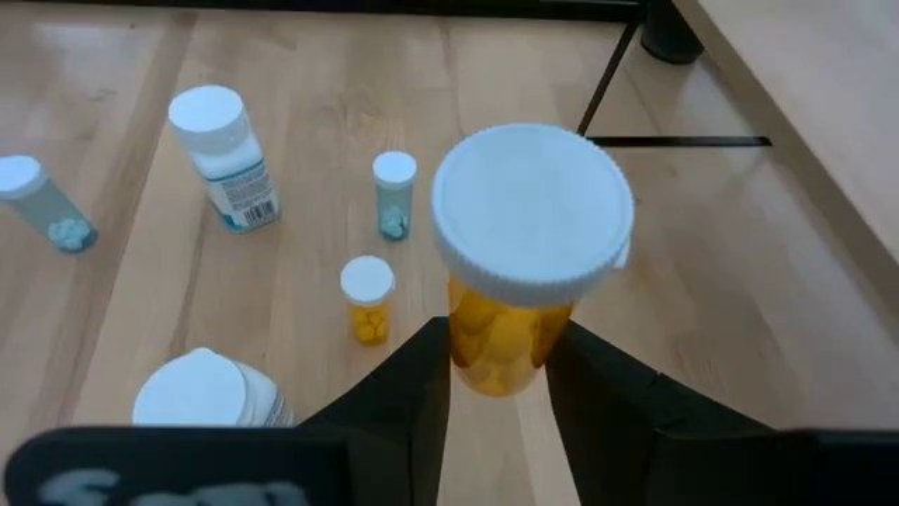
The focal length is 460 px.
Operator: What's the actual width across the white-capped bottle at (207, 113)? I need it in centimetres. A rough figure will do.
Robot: Approx. 4 centimetres.
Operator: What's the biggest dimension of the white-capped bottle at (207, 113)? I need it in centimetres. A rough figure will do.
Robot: Approx. 9 centimetres.
